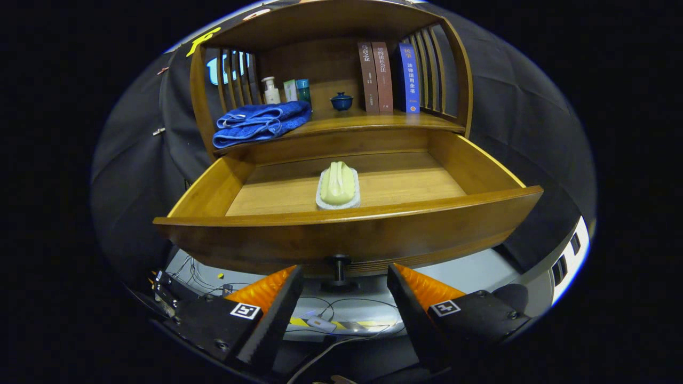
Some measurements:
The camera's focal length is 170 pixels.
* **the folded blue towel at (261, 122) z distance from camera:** 258 mm
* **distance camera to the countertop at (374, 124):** 277 mm
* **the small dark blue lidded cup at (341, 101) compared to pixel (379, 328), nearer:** the small dark blue lidded cup at (341, 101)
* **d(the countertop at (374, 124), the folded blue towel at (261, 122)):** 202 mm
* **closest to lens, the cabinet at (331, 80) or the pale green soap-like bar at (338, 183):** the pale green soap-like bar
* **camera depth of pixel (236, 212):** 305 mm
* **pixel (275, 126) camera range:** 256 mm
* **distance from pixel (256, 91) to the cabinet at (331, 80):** 261 mm
